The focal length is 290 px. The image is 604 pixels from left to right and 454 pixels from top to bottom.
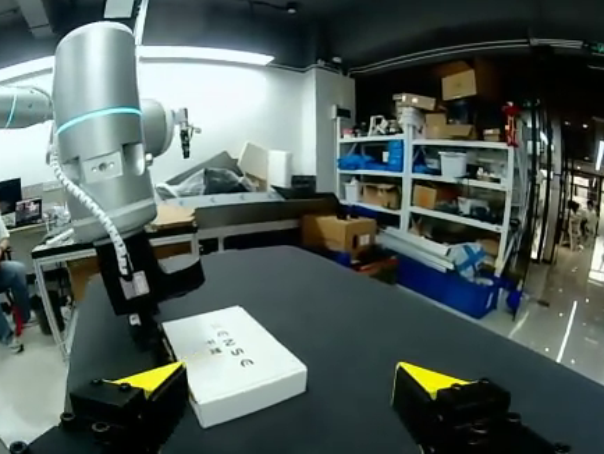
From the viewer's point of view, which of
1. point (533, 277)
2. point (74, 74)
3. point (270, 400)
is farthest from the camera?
point (533, 277)

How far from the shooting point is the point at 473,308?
201.9 centimetres

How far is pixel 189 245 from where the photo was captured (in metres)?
1.574

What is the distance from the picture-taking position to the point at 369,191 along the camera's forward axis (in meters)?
3.505

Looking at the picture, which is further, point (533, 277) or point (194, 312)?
point (533, 277)

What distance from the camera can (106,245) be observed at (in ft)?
0.822

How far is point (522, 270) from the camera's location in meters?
2.133

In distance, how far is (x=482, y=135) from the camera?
7.307 ft

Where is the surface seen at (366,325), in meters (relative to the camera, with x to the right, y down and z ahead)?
(0.124, 0.183, 0.523)

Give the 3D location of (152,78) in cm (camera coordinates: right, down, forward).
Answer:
(-171.8, -180.3, 281.5)

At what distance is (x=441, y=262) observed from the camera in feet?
7.551

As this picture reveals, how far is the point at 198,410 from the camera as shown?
25.7 centimetres

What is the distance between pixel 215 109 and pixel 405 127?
224.7 cm

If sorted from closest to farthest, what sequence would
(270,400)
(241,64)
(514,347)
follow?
(270,400), (514,347), (241,64)

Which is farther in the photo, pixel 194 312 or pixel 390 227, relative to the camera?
pixel 390 227

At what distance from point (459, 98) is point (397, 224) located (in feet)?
5.277

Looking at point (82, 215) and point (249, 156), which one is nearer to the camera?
point (82, 215)

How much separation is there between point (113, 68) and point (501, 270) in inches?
113.24

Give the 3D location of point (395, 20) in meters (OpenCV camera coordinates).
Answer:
(1.081, -2.367, 2.594)

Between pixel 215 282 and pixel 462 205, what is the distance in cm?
266.3

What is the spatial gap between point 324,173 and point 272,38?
6.569ft

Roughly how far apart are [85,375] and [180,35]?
11.560 ft

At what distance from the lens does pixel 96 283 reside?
2.139 ft
